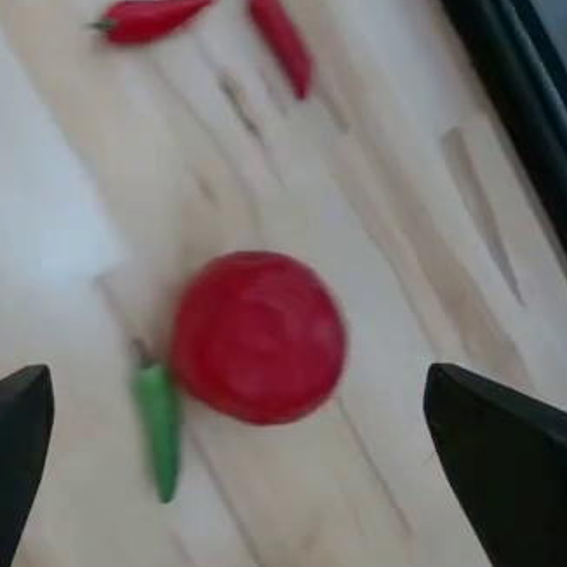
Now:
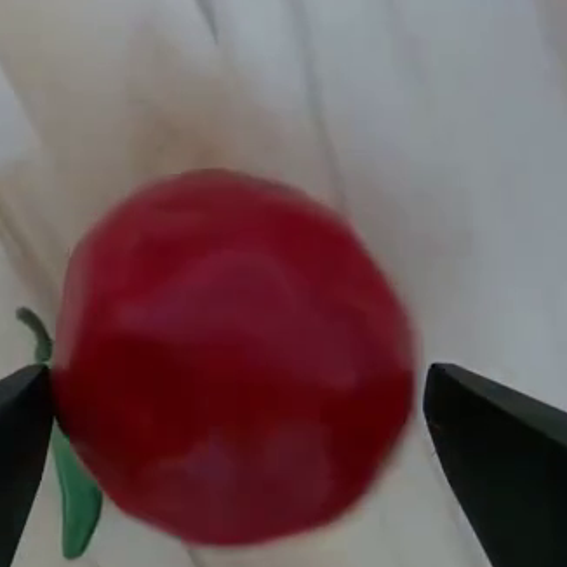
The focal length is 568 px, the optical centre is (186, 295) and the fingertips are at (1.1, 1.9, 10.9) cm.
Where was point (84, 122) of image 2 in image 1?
[152, 245]
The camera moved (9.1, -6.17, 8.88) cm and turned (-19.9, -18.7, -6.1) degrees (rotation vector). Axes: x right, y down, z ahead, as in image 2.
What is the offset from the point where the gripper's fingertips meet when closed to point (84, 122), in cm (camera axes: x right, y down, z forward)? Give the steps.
Same point in image 1: (152, 245)
Lens distortion: small
Corrected for the turn = (152, 245) rotated by (19.9, 18.7, 6.1) degrees = (367, 30)
Disparity in x = 367 - 84 = 283 px
Pixels from centre = 367 - 186 = 181 px
Depth = (focal length * move right - pixels from centre * move ahead) / disparity = (568 * 9.1 - 181 * 8.88) / 283 = (5168.8 - 1607.28) / 283 = 3561.52 / 283 = 12.6 cm
Right of the camera = (x - centre x) * depth / focal length = (84 - 186) * 12.6 / 568 = -2.3 cm
Down from the camera = (y - centre y) * depth / focal length = (122 - 295) * 12.6 / 568 = -3.8 cm
Offset = (right, down, depth) - fingertips = (-2.3, -3.8, 12.6) - (1.1, 1.9, 10.9) = (-3.4, -5.7, 1.7) cm
Would closing now pinch that exact spot? no
